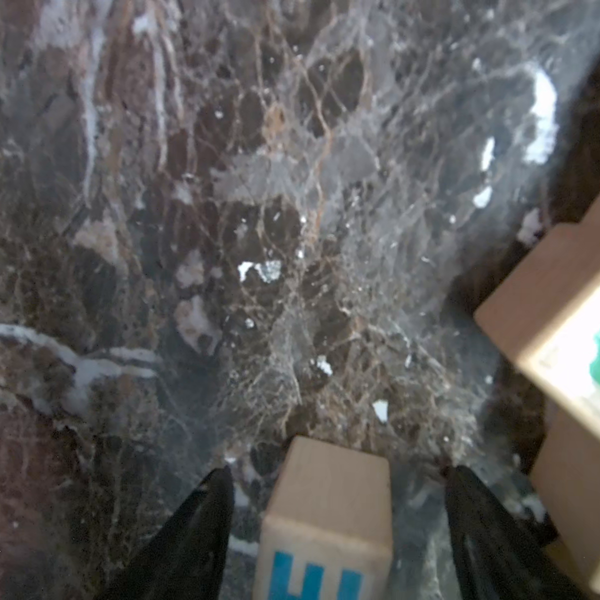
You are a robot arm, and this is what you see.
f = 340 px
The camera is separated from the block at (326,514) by 7.8 cm.
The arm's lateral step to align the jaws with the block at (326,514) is 0.2 cm left.
